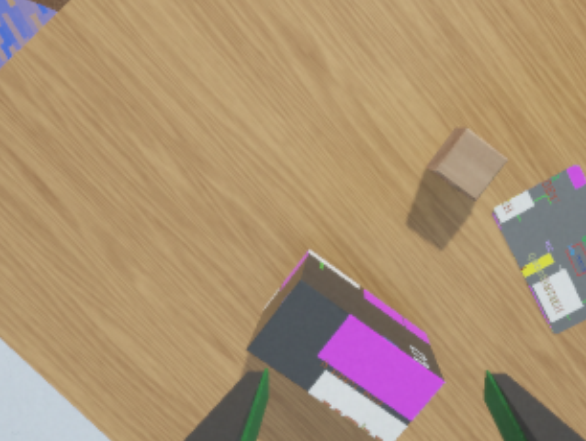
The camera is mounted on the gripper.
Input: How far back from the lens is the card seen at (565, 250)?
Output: 22.7 centimeters.
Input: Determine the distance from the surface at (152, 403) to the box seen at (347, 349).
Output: 14.0 centimeters.
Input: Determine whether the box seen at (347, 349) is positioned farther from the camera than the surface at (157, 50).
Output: No.
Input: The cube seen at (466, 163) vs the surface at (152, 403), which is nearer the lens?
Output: The cube seen at (466, 163).
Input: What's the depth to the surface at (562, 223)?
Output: 22.5 centimeters.
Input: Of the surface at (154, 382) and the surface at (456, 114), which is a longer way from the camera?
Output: The surface at (154, 382).
